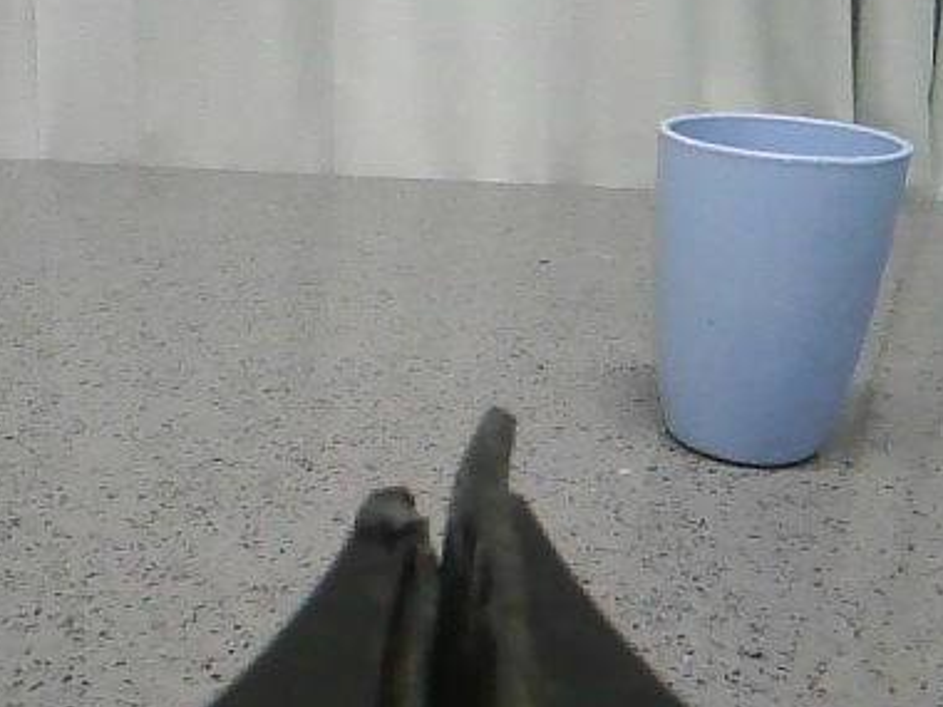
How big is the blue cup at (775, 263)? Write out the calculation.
True span: about 12.3 cm
Endpoints: (759, 465), (788, 117)
Apparent span = sqrt((788 - 759)^2 + (465 - 117)^2) = 349 px
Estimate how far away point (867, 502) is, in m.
0.383
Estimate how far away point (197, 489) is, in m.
0.366
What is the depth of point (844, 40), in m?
0.769
